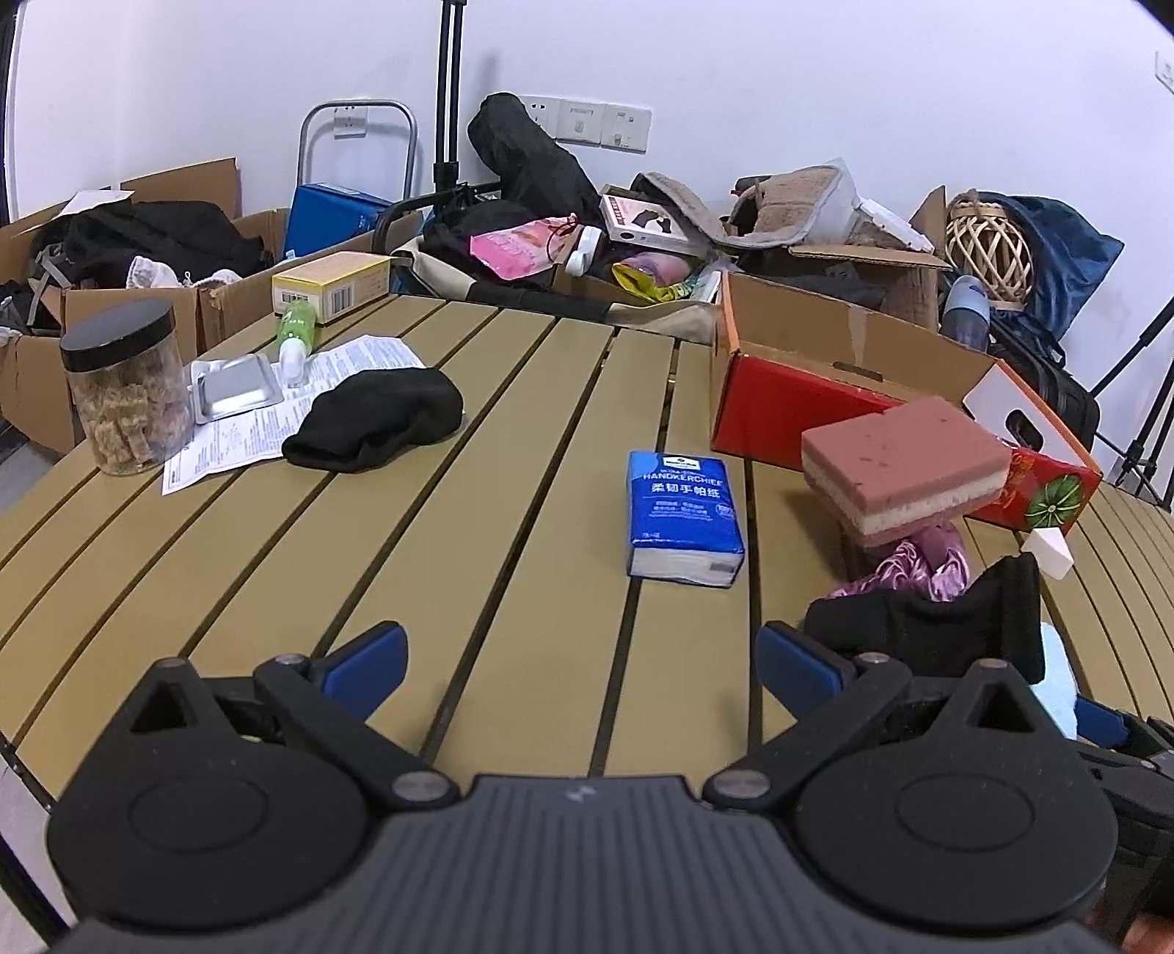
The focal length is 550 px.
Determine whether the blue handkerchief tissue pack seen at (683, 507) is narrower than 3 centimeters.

no

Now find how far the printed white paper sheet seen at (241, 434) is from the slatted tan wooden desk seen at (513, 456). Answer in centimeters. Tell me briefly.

Just about 18.2 centimeters.

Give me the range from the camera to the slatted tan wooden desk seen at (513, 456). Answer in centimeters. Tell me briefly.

32.4 centimeters.

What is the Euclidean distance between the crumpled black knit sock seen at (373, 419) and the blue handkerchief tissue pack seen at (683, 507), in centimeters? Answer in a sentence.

I get 18.0 centimeters.

